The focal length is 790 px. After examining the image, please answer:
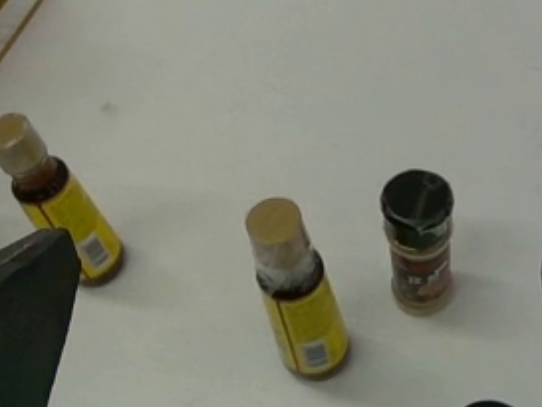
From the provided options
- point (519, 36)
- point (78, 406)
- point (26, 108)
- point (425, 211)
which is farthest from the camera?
point (26, 108)

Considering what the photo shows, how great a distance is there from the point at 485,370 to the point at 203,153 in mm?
267

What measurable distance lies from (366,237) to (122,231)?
0.593 feet

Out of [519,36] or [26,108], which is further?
[26,108]

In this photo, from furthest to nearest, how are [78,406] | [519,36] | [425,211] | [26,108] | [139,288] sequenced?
[26,108] → [519,36] → [139,288] → [78,406] → [425,211]

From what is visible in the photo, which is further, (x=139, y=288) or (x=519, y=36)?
(x=519, y=36)

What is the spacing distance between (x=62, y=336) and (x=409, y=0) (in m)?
0.58

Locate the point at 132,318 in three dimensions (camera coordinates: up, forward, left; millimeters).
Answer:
(-77, 543, 94)

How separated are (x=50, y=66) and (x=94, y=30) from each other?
0.05 metres

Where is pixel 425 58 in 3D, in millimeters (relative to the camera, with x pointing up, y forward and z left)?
(119, 627, -127)

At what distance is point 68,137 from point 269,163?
17.6 cm

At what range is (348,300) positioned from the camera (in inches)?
20.48

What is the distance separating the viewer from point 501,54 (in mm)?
616

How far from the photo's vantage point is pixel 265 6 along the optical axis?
2.291 feet

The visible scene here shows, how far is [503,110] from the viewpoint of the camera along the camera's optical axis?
0.58 meters

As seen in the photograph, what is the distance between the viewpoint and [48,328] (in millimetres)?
139

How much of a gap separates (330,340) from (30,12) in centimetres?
47.9

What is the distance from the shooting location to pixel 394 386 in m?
0.48

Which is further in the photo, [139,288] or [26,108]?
[26,108]

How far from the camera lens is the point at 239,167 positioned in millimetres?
600

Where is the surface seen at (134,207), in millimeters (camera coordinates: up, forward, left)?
(-2, 597, 103)

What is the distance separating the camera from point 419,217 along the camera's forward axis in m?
0.42

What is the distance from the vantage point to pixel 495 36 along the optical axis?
0.63m
